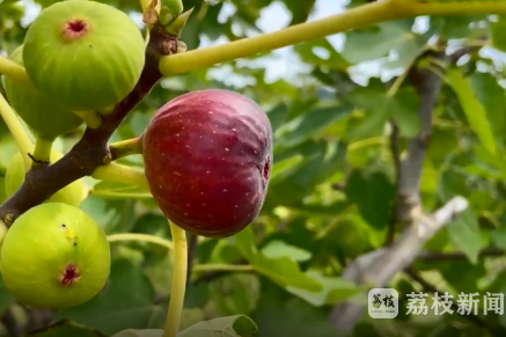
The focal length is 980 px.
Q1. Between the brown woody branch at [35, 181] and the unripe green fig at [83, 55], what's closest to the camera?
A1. The unripe green fig.

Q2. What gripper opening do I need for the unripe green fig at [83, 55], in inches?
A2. Roughly 1.5 in.

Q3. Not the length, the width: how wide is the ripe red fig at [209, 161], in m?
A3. Roughly 0.050 m.

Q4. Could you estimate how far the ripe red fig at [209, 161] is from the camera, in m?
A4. Roughly 0.326 m.

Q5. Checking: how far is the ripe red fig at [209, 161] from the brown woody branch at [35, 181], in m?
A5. Roughly 0.074 m.

